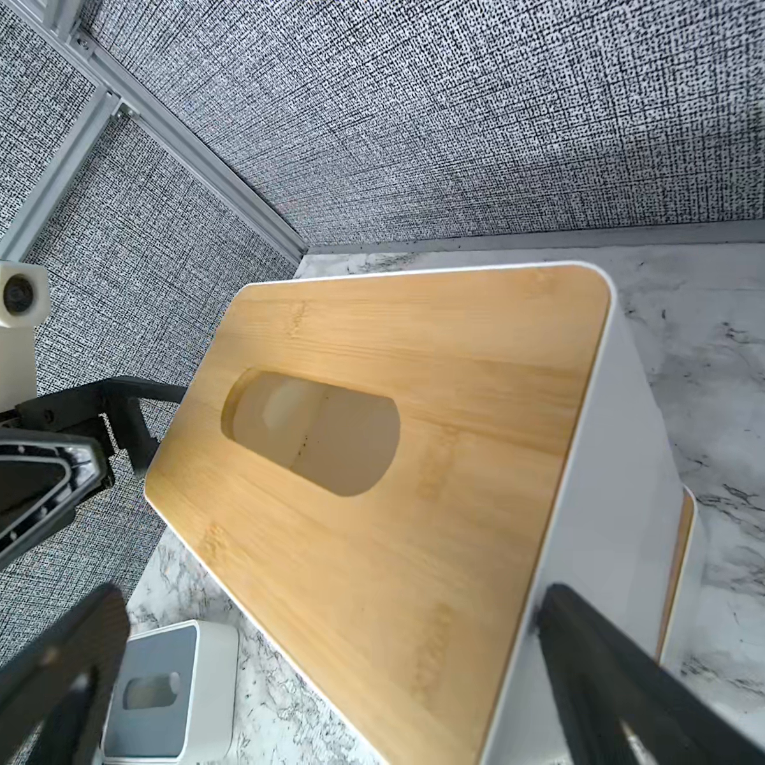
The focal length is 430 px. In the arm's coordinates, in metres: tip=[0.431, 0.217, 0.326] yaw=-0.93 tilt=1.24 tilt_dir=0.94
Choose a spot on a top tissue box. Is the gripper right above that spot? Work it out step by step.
Top tissue box: at (398, 530)
Where the gripper would land: (395, 631)
Gap right in the picture ≈ 0.004 m
Gap up in the picture ≈ 0.022 m
Picture right, in the arm's axes = (cos(yaw), sin(yaw)) = (cos(-0.93), sin(-0.93)) = (0.598, -0.802)
Picture up, in the arm's axes = (-sin(yaw), cos(yaw)) = (0.802, 0.598)
Move = gap right × picture right + gap up × picture up = 0.004 × (0.598, -0.802) + 0.022 × (0.802, 0.598) = (0.020, 0.010) m
New position = tip + move = (0.431, 0.217) + (0.020, 0.010) = (0.451, 0.227) m
Distance to move = √(0.020² + 0.010²) = 0.022 m
Lined up (within 0.02 m)? 0.022 ≥ 0.02, so no
